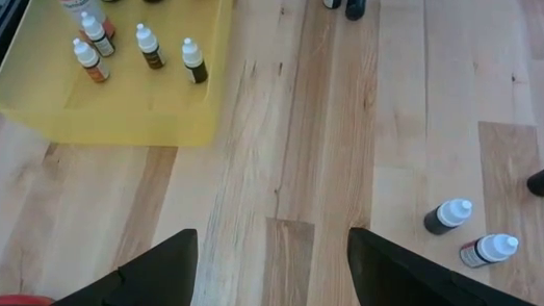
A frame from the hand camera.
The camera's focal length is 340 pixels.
[request] Before I do anything, I need to know how wide the dark food coloring bottle @ (451, 213) is. Reply in plain English.
[reply] The real-world width of the dark food coloring bottle @ (451, 213) is close to 0.018 metres.
[request] Let me check the distance from the dark food coloring bottle @ (451, 213) to the yellow tray @ (109, 119). Reply in plain English.
[reply] The segment joining the dark food coloring bottle @ (451, 213) and the yellow tray @ (109, 119) has a length of 0.266 metres.
[request] Depth-wise, the dark food coloring bottle @ (451, 213) or the yellow tray: which comes first? Reply in plain English.
[reply] In the comparison between the dark food coloring bottle @ (451, 213) and the yellow tray, the closer to the camera is the dark food coloring bottle.
